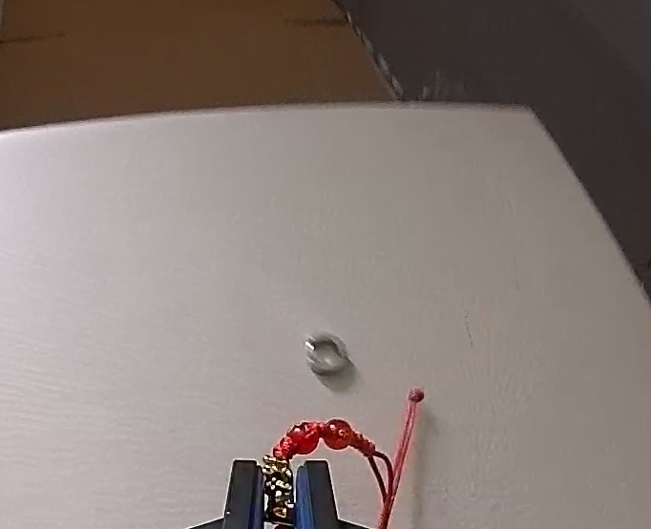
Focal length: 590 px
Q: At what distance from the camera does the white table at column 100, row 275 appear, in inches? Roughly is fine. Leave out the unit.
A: 7
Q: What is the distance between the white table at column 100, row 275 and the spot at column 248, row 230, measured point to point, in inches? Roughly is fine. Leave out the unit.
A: 2
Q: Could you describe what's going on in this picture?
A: A gripper with dark jaws holds a red beaded cord bracelet by its gold-coloured piece, over a pale, off-white surface. A small silvery ring lies on the surface just beyond it. Past the edge of the surface there is a brown area at the top left and a dark grey area on the right.
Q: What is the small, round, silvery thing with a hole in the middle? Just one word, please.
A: Ring
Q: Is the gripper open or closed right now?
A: It is closed around a gold-coloured piece, with its jaws held slightly apart by it.
